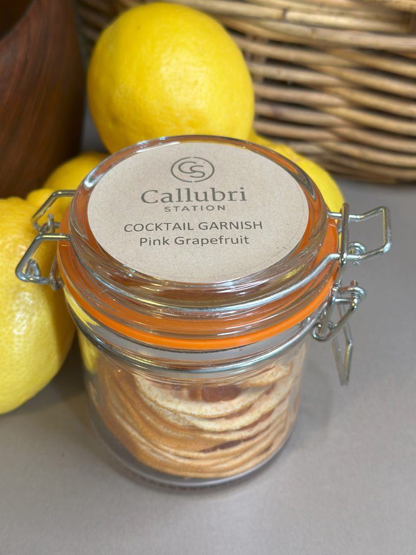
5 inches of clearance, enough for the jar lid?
Yes
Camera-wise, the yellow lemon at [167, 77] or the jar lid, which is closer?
jar lid
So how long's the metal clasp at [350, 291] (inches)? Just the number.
2.5
